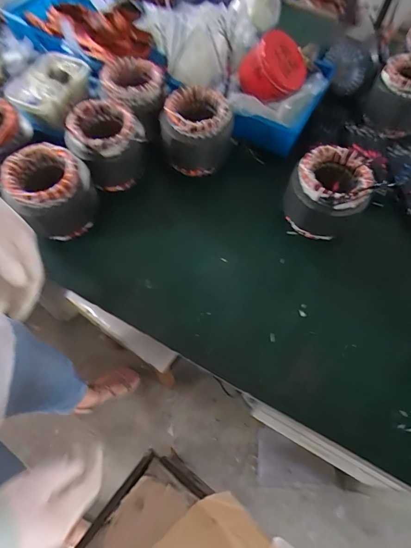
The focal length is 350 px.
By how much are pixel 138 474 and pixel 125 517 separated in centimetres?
5.0

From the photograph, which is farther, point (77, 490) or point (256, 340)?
point (256, 340)

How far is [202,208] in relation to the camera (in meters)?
0.794

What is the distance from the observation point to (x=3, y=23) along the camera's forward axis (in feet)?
3.568

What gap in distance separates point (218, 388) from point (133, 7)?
1.260 m

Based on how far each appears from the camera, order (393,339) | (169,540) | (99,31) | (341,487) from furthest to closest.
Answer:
1. (341,487)
2. (99,31)
3. (393,339)
4. (169,540)

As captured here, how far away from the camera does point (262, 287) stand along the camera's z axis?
67.9cm

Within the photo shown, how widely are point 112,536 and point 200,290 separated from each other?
39.7 cm

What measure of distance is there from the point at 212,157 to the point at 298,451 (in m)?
1.036

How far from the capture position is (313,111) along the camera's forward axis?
86.8 cm

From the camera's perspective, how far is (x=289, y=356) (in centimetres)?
62.2

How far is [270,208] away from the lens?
76.1cm

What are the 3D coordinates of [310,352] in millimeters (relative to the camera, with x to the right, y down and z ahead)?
(190, 141, 624)

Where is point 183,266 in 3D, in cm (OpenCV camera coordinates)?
(-4.4, -1.6, 70.4)

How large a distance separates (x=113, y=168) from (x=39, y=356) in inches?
16.70

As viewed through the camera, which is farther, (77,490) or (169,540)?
(169,540)

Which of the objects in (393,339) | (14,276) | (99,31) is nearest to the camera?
(14,276)

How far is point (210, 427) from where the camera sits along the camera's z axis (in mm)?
1258

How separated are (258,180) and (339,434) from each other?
54.0 cm

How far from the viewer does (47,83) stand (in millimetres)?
778

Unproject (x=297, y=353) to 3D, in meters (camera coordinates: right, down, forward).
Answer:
(0.166, 0.143, 0.624)

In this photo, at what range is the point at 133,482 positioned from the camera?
452 millimetres
